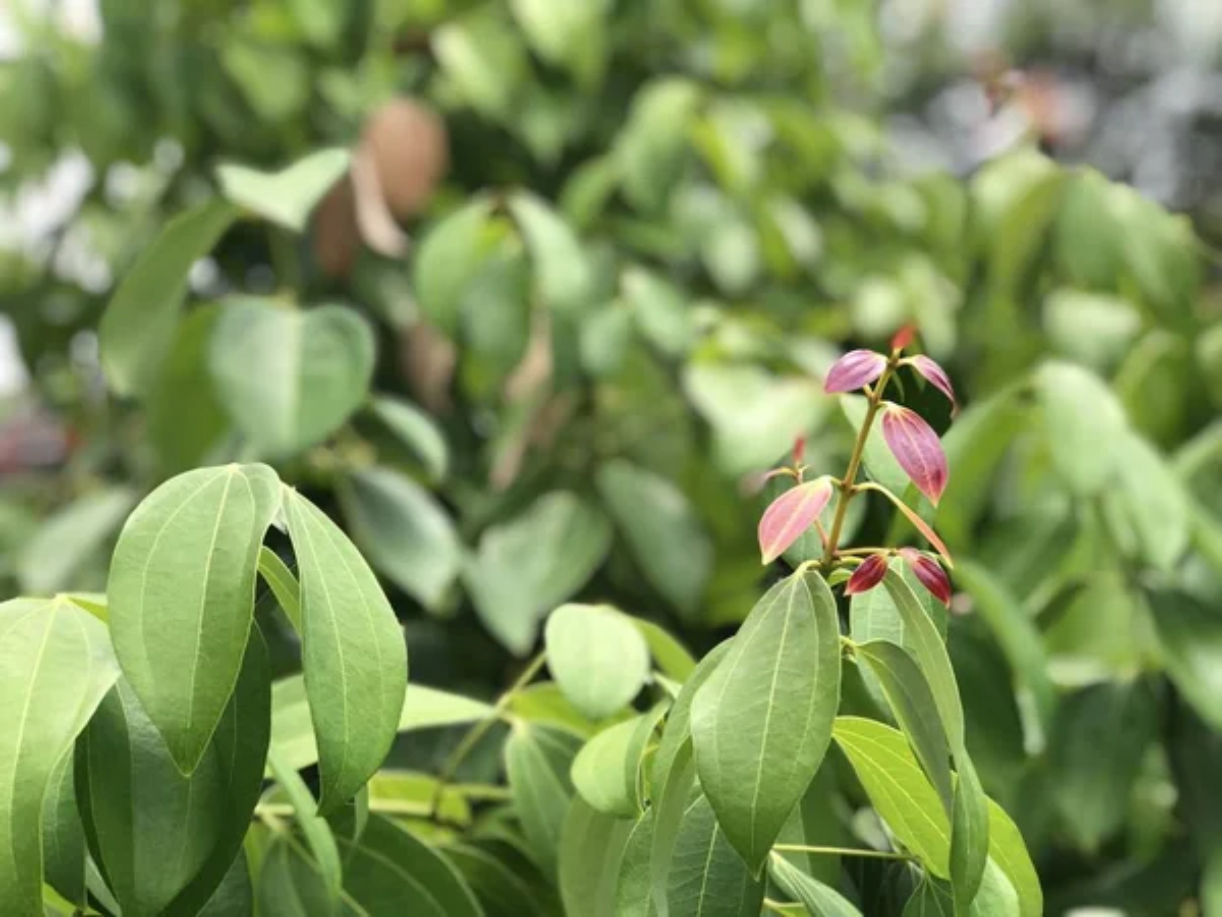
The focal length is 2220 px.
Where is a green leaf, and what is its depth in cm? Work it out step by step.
Location: (343, 655)
Edge pixels: (306, 500), (355, 793)
Span in the image = √((355 - 306)² + (793 - 500)²) = 297 px
Physical span ≈ 9.6 cm
Depth = focal length · physical span / span in the image = 2220 · 9.6 / 297 = 71.8 cm
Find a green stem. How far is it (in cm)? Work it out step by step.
Location: (856, 459)
Edge pixels: (823, 565), (893, 353)
Span in the image = √((893 - 823)² + (565 - 353)²) = 223 px
Physical span ≈ 7.1 cm
Depth = focal length · physical span / span in the image = 2220 · 7.1 / 223 = 70.7 cm
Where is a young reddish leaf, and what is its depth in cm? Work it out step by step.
Location: (915, 449)
Edge pixels: (889, 402), (939, 498)
Span in the image = √((939 - 889)² + (498 - 402)²) = 108 px
Physical span ≈ 3.4 cm
Depth = focal length · physical span / span in the image = 2220 · 3.4 / 108 = 69.9 cm
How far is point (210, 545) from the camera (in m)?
0.710
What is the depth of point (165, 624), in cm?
69.7
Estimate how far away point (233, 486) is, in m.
0.727
